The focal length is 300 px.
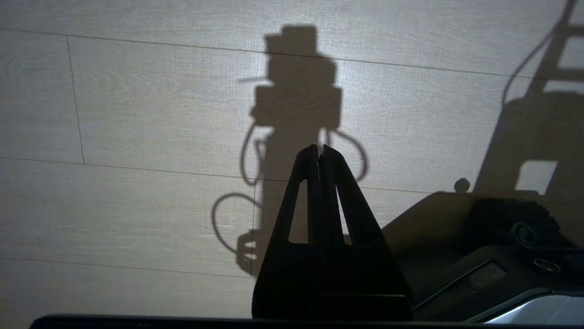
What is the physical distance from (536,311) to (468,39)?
1.162 ft

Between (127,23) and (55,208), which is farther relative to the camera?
(55,208)

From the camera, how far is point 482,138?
468 mm

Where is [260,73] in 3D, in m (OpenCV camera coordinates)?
(-0.047, -0.141, 0.443)

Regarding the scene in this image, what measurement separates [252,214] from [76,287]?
38.5 cm

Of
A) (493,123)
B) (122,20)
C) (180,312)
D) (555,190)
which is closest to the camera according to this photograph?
(122,20)

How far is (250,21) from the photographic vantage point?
42.1 cm

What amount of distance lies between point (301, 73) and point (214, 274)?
0.390 meters

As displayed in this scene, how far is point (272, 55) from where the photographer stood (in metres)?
0.435

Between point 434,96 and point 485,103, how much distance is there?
82mm

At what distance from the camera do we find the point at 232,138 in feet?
1.546

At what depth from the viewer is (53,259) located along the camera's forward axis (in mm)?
550

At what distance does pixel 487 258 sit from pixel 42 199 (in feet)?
2.221

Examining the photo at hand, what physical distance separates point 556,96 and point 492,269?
320 millimetres

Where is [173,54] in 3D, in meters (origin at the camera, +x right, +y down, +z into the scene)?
(-0.175, -0.167, 0.435)

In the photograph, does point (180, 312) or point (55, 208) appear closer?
point (55, 208)

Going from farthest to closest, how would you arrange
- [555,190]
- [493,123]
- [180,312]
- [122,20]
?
[180,312], [555,190], [493,123], [122,20]

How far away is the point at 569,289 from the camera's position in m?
0.265

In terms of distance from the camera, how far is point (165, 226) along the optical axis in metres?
0.521

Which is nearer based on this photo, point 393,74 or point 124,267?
point 393,74

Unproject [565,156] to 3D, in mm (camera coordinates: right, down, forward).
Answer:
(441, -18, 476)

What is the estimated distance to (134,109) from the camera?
460 millimetres

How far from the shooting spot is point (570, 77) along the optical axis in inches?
17.32
